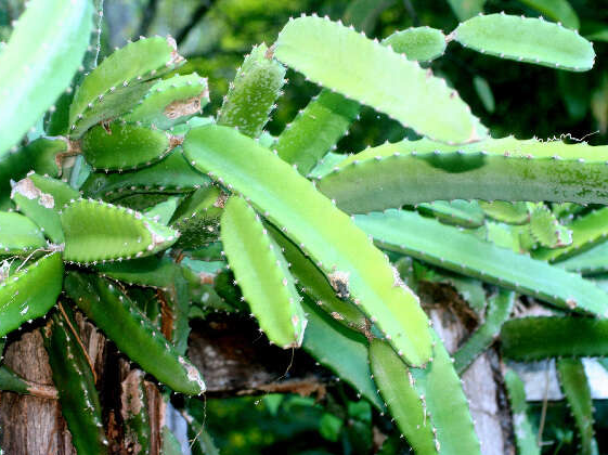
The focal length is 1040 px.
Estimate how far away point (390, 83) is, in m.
0.716
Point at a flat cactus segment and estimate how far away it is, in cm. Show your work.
Position in the image: (314, 232)
Endpoints: (204, 126), (429, 345)
Size in the image = sqrt((429 - 204)**2 + (345 - 126)**2) = 314 px
Real size ~ 23.0 cm
Depth = focal length * real size / size in the image = 1040 * 23.0 / 314 = 76.2 cm
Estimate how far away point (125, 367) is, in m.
0.925
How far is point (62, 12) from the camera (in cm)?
67.2
